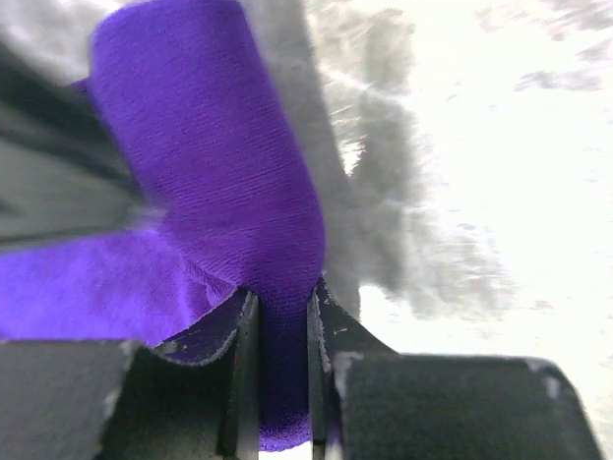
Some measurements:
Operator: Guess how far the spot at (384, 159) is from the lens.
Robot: 14.1 cm.
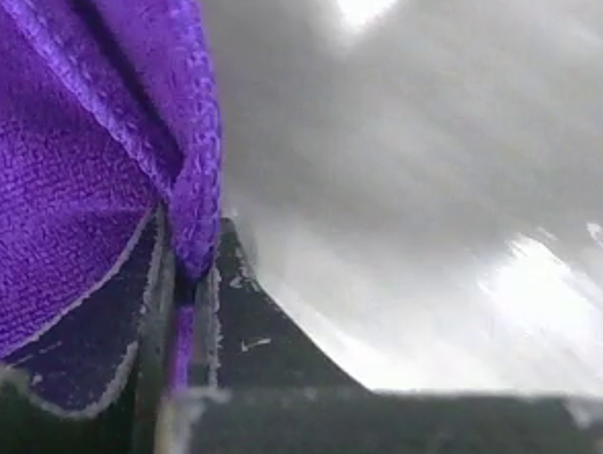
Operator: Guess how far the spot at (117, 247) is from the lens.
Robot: 15.4 cm.
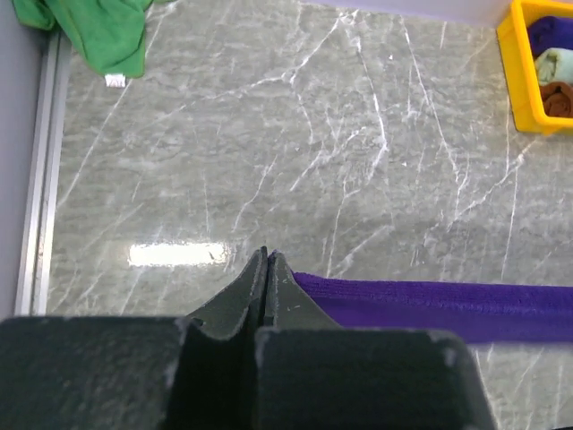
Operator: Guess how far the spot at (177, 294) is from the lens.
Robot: 45.1 cm.
